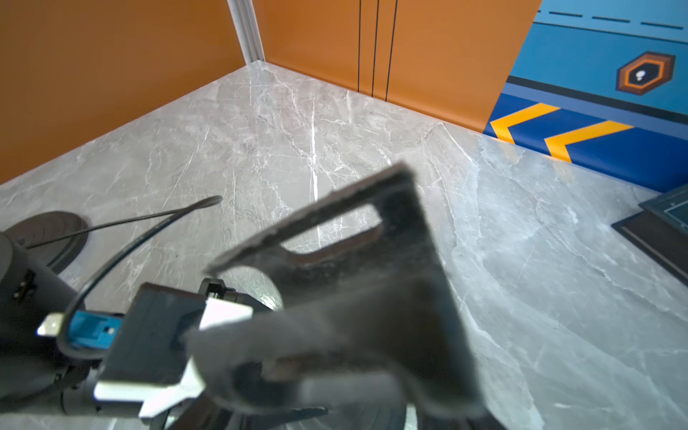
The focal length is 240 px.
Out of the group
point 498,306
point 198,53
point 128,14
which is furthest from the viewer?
point 198,53

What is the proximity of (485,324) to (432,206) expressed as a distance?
0.460ft

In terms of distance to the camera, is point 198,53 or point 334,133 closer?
point 334,133

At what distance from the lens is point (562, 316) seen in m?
0.233

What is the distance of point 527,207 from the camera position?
0.313 m

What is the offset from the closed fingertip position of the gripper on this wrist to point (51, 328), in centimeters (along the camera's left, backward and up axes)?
(14.4, -2.6, -0.5)

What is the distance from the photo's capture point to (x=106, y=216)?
338 millimetres

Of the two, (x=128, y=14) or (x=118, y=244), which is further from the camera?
(x=128, y=14)

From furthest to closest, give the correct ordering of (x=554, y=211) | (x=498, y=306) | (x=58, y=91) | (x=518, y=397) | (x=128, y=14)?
(x=128, y=14), (x=58, y=91), (x=554, y=211), (x=498, y=306), (x=518, y=397)

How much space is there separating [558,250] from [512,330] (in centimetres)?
11.7

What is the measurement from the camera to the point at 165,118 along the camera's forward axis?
49.0cm

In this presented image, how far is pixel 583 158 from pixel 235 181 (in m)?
0.540

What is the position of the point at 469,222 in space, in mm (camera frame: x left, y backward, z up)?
(-168, -303, -14)

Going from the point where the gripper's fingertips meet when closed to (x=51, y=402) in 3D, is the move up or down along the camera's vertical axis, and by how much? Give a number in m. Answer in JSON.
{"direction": "down", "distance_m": 0.053}

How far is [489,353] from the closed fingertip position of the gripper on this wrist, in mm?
196

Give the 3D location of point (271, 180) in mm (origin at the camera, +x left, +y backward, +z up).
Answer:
(99, -365, 42)

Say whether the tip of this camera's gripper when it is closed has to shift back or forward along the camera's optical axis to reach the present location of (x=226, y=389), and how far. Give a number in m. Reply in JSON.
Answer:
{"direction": "back", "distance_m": 0.044}

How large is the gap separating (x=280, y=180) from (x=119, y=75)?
0.426 m

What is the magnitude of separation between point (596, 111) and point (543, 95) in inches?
2.64

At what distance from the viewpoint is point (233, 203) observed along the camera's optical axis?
13.45 inches

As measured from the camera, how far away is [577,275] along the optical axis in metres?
0.256

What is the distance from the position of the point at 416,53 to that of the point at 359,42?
122 millimetres

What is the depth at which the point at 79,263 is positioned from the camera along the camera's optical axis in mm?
294

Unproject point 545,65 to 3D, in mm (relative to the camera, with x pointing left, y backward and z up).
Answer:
(-294, -338, 190)

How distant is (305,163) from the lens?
0.386 m

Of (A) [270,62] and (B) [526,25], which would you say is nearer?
(B) [526,25]

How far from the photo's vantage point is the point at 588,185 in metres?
0.331
